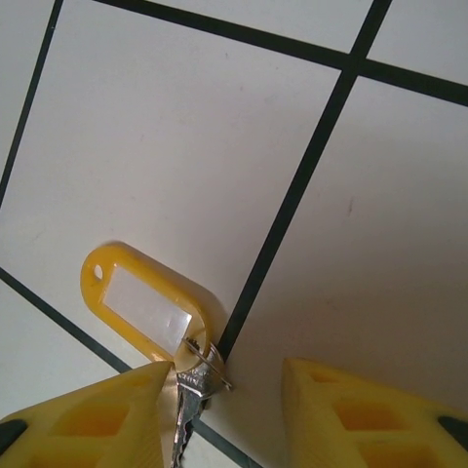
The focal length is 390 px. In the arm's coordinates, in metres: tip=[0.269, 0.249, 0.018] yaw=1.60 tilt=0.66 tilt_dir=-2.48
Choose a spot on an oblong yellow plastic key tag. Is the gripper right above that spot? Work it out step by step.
Oblong yellow plastic key tag: pixel (128, 292)
Going straight down, the gripper lands at: (240, 371)
Gap right in the picture ≈ -0.034 m
Gap up in the picture ≈ 0.020 m
Picture right, in the arm's axes = (cos(yaw), sin(yaw)) = (cos(1.60), sin(1.60)) = (-0.029, 1.000)
Picture up, in the arm's axes = (-sin(yaw), cos(yaw)) = (-1.000, -0.029)
Move = gap right × picture right + gap up × picture up = -0.034 × (-0.029, 1.000) + 0.020 × (-1.000, -0.029) = (-0.019, -0.035) m
New position = tip + move = (0.269, 0.249) + (-0.019, -0.035) = (0.250, 0.214) m
Distance to move = √((-0.019)² + (-0.035)²) = 0.040 m
Lined up (within 0.02 m)? 0.040 ≥ 0.02, so no
